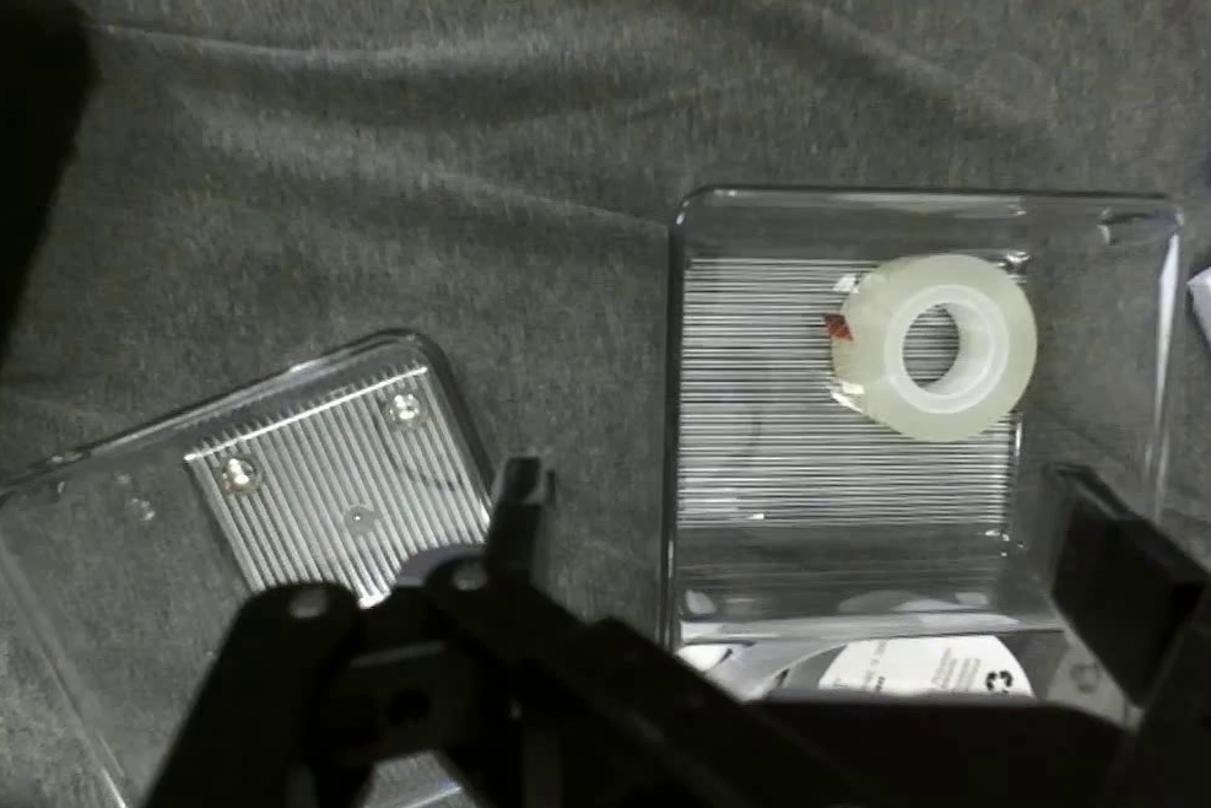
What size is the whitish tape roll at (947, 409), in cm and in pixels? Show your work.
True size ~ 5.8 cm
Opposite edges: (832, 348), (1036, 348)
Size in pixels = 1036 - 832 = 204 px
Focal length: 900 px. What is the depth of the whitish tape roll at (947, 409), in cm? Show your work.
Distance = focal length * true size / size in pixels = 900 * 5.8 / 204 = 25.6 cm
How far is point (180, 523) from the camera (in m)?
0.270
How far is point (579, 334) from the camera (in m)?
0.274
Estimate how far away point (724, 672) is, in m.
0.283
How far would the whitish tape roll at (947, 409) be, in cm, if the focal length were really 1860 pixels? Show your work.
Distance = focal length * true size / size in pixels = 1860 * 5.8 / 204 = 52.9 cm
